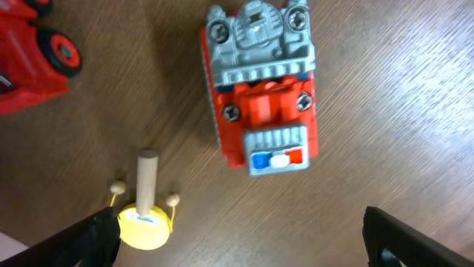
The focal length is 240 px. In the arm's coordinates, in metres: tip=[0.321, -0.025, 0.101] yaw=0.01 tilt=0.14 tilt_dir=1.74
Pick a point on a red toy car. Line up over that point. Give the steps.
Red toy car: at (40, 55)
Where the gripper would land: (237, 165)
Error right in the picture ≈ -0.122 m
Error up in the picture ≈ 0.063 m
Picture right, in the arm's axes = (cos(yaw), sin(yaw)) = (cos(0.01), sin(0.01)) = (1.000, 0.010)
Picture up, in the arm's axes = (-sin(yaw), cos(yaw)) = (-0.010, 1.000)
Move = error right * picture right + error up * picture up = -0.122 * (1.000, 0.010) + 0.063 * (-0.010, 1.000) = (-0.123, 0.062) m
Target = tip + move = (0.321, -0.025) + (-0.123, 0.062) = (0.198, 0.037) m
Distance to move = sqrt((-0.123)^2 + 0.062^2) = 0.138 m
Lined up before the move (within 0.02 m)? 0.138 >= 0.02, so no
